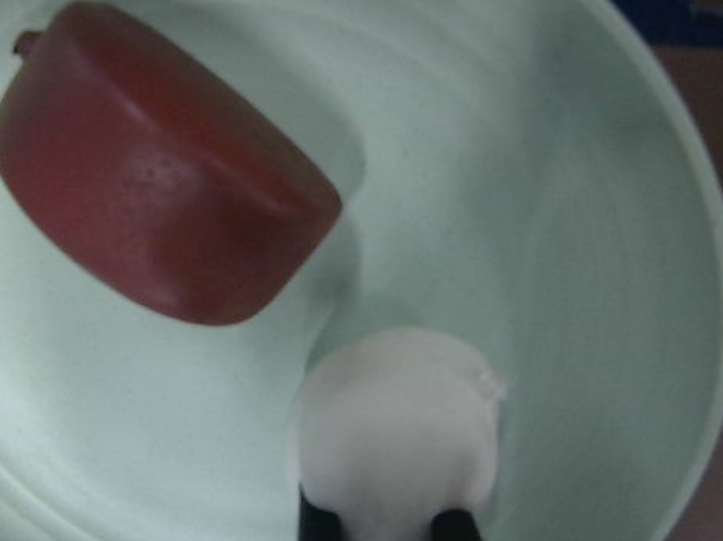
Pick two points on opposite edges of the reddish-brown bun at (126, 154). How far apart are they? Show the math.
Real span ~ 5.8 cm
Opposite edges: (20, 69), (286, 281)
Span in pixels = sqrt((286 - 20)**2 + (281 - 69)**2) = 340 px
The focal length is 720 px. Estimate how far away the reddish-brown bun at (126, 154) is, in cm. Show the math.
Depth = focal length * real span / span in pixels = 720 * 5.8 / 340 = 12.3 cm
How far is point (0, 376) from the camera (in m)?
0.178
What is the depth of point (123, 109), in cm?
11.2
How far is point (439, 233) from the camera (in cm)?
15.4
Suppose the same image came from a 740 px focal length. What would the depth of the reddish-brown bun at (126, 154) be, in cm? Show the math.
Depth = focal length * real span / span in pixels = 740 * 5.8 / 340 = 12.6 cm
